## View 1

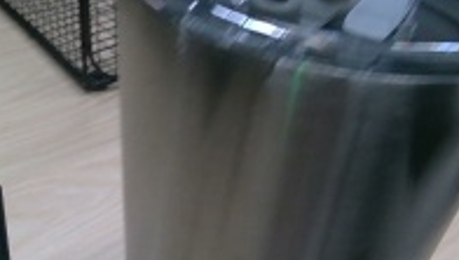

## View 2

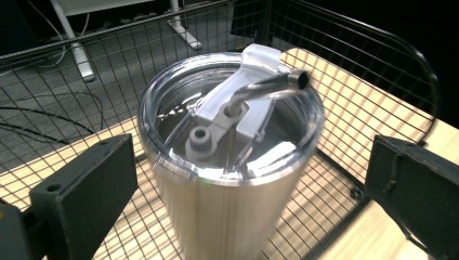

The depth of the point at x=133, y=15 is 75.0 inches.
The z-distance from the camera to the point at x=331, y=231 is 9.4 inches.
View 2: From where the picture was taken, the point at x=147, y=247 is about 8.9 inches away.
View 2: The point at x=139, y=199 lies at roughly 10.2 inches from the camera.
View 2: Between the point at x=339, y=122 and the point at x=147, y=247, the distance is 12.0 inches.
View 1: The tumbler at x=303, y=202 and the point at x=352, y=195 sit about 0.4 inches from each other.
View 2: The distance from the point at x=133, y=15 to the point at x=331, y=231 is 84.8 inches.
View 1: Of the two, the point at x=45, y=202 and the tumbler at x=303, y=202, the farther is the point at x=45, y=202.
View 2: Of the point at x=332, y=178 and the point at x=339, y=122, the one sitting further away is the point at x=339, y=122.
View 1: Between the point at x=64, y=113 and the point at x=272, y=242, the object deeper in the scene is the point at x=64, y=113.
